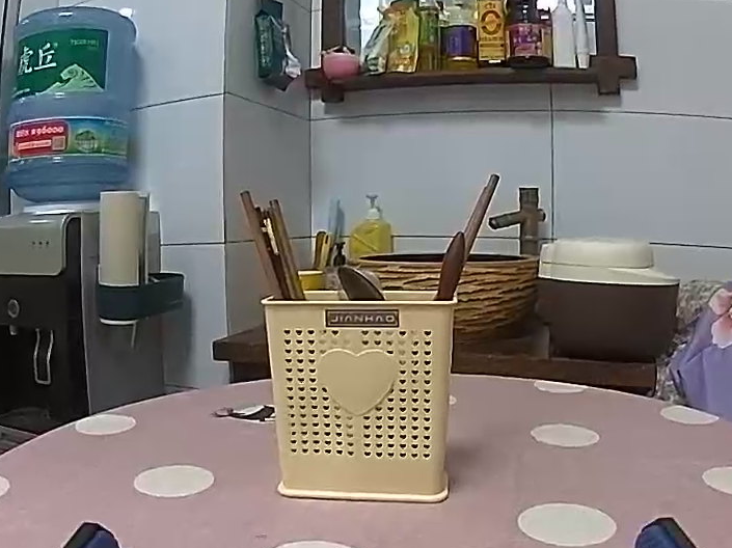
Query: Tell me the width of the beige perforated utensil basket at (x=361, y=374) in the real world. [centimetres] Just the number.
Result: 13.0
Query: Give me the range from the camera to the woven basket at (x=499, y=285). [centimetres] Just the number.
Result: 108.1
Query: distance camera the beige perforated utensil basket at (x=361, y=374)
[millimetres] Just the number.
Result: 463
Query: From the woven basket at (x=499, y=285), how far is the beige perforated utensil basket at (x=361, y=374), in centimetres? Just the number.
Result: 66.8
